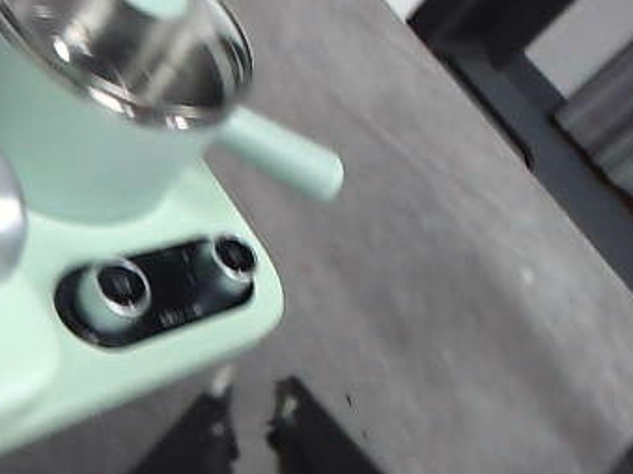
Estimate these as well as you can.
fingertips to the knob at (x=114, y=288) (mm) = 292
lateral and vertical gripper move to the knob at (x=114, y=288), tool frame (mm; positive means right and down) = -68, 109
